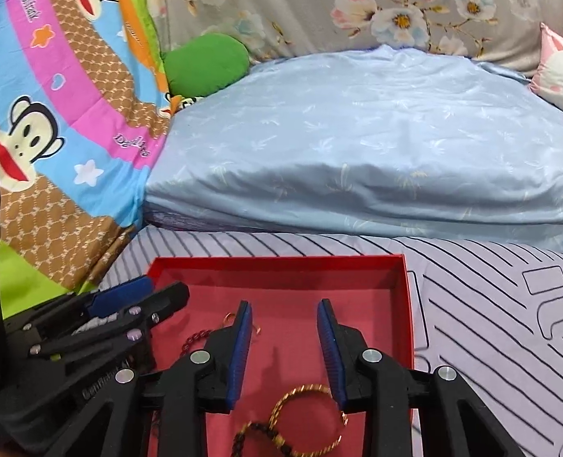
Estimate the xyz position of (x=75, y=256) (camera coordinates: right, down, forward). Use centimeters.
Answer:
(-33.6, 3.8, 31.3)

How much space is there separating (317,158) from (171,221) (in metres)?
0.302

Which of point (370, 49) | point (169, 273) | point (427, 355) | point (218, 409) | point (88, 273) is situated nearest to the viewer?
point (218, 409)

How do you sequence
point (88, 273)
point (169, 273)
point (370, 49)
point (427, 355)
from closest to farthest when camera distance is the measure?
point (427, 355)
point (169, 273)
point (88, 273)
point (370, 49)

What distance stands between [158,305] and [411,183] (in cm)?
28.9

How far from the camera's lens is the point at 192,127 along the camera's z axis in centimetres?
55.2

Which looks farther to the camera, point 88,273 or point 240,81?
point 240,81

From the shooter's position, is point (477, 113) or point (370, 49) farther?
point (370, 49)

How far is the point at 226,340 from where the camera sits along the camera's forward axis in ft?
0.290

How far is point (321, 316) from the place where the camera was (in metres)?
0.107

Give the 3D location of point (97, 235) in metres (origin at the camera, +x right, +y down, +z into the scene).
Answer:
(-0.300, 0.006, 0.337)

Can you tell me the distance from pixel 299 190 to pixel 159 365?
0.271 metres

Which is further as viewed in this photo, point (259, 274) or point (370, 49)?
point (370, 49)

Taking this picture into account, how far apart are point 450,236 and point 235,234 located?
0.293 m

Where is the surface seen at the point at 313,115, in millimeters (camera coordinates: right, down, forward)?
(57, -202, 423)

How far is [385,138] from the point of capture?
32.2cm

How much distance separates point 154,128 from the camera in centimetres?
54.3

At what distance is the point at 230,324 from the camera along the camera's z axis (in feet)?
0.724

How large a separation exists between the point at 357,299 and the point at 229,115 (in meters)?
0.499

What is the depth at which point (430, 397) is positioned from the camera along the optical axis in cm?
5.7

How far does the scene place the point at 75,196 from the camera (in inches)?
13.76

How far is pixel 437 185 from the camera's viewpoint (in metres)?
0.266

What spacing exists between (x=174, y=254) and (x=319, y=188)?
20.9 cm
